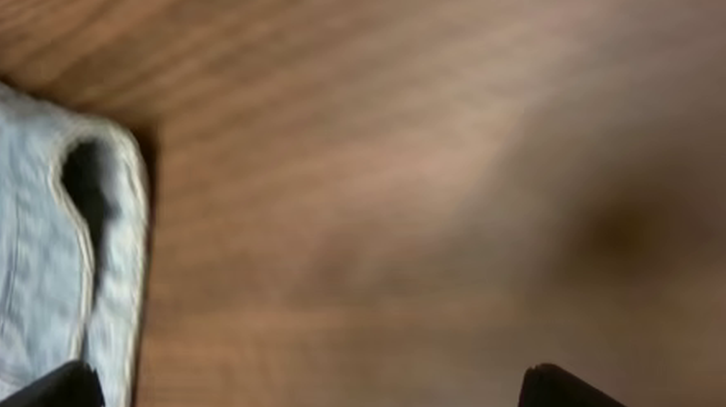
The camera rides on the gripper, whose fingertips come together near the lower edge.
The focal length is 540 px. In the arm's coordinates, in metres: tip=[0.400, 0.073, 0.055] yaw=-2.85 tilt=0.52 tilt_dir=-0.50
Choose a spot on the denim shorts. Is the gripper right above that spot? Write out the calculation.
Denim shorts: at (5, 250)
Where the gripper would land: (393, 300)
Gap right in the image: about -0.155 m
Gap up in the image: about 0.004 m
Image right, in the arm's axes = (cos(yaw), sin(yaw)) = (cos(-2.85), sin(-2.85)) = (-0.958, -0.287)
Image up, in the arm's axes = (-sin(yaw), cos(yaw)) = (0.287, -0.958)
Move = gap right * image right + gap up * image up = -0.155 * (-0.958, -0.287) + 0.004 * (0.287, -0.958) = (0.150, 0.041) m
New position = tip + move = (0.400, 0.073) + (0.150, 0.041) = (0.550, 0.114) m
Length of the move = sqrt(0.150^2 + 0.041^2) = 0.156 m
Lined up (within 0.02 m)? 0.156 >= 0.02, so no
